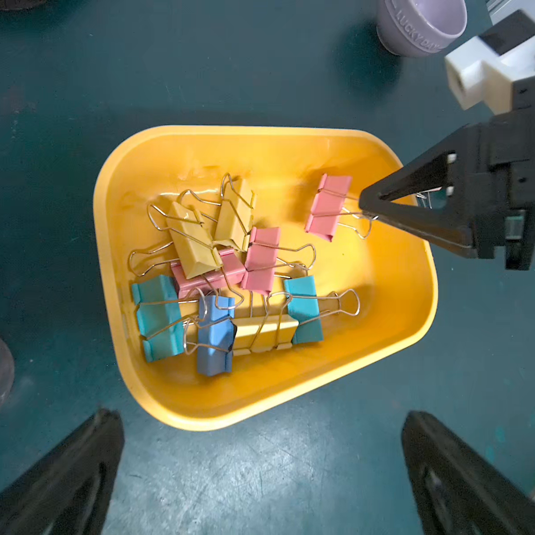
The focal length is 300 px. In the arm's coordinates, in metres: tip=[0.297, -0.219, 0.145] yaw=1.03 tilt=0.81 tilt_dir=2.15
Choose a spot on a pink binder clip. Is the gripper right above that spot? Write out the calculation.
Pink binder clip: pixel (330, 203)
Spot straight below the gripper: (190, 382)
Offset right in the image ≈ 0.113 m
Offset up in the image ≈ 0.133 m
Image right, in the arm's axes = (cos(yaw), sin(yaw)) = (cos(1.03), sin(1.03)) = (0.515, 0.857)
Image up, in the arm's axes = (-sin(yaw), cos(yaw)) = (-0.857, 0.515)
Move = offset right * image right + offset up * image up = 0.113 * (0.515, 0.857) + 0.133 * (-0.857, 0.515) = (-0.056, 0.165) m
Target = tip + move = (0.297, -0.219) + (-0.056, 0.165) = (0.241, -0.054) m
Distance to move = sqrt((-0.056)^2 + 0.165^2) = 0.174 m
Lined up (within 0.02 m)? 0.174 >= 0.02, so no
